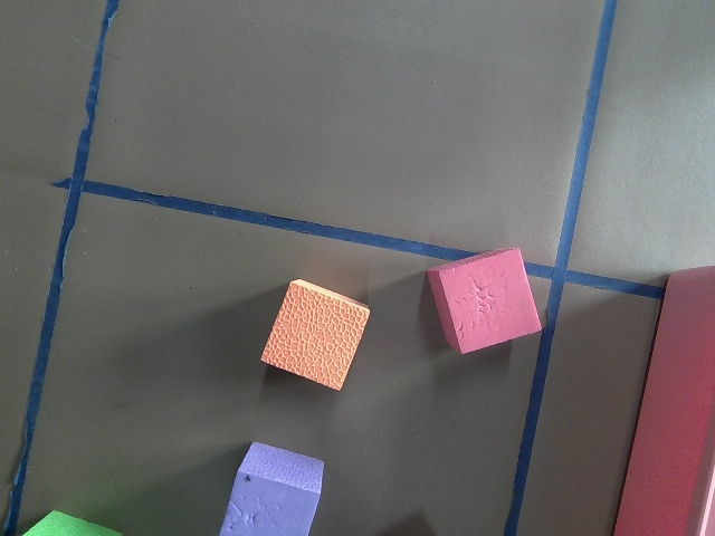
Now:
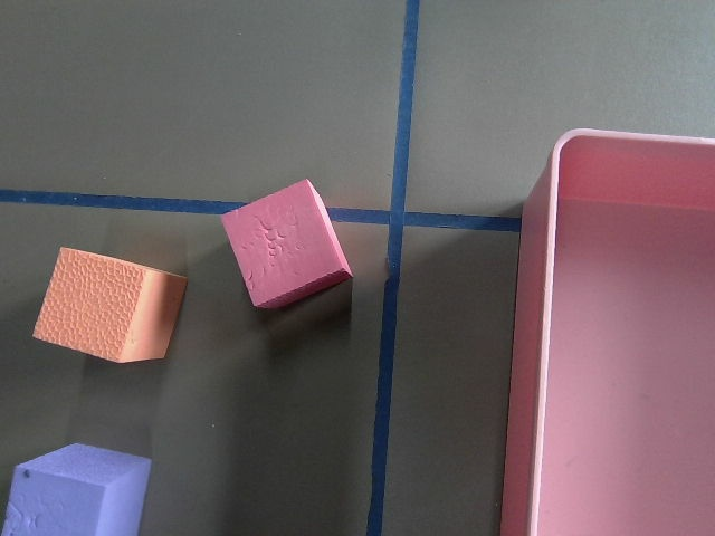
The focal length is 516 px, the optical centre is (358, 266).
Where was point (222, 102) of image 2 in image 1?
[413, 146]
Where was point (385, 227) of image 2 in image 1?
[548, 281]
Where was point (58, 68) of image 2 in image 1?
[253, 87]
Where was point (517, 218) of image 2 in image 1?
[660, 287]
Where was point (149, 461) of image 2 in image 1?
[322, 463]
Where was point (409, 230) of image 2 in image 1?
[568, 287]
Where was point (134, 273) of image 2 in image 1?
[358, 313]
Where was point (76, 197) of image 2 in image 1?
[266, 217]
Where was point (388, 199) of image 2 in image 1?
[553, 256]
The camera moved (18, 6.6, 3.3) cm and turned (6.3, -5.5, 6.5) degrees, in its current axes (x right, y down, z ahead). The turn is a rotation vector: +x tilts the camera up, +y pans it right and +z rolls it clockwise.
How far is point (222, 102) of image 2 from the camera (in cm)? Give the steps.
Match in image 1: (413, 146)
Lens distortion: small
With the camera's turn undone = (413, 146) rotated by (-6.3, 5.5, -6.5) degrees = (451, 195)
Disparity in x = 451 - 222 = 229 px
Pixels from centre = 451 - 358 = 93 px
Depth = (focal length * move right - pixels from centre * move ahead) / disparity = (516 * 18 - 93 * 3.3) / 229 = (9288 - 306.9) / 229 = 8981.1 / 229 = 39.2 cm
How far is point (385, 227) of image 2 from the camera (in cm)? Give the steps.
Match in image 1: (548, 281)
Lens distortion: small
With the camera's turn undone = (548, 281) rotated by (-6.3, 5.5, -6.5) degrees = (612, 314)
Disparity in x = 612 - 385 = 227 px
Pixels from centre = 612 - 358 = 254 px
Depth = (focal length * move right - pixels from centre * move ahead) / disparity = (516 * 18 - 254 * 3.3) / 227 = (9288 - 838.2) / 227 = 8449.8 / 227 = 37.2 cm
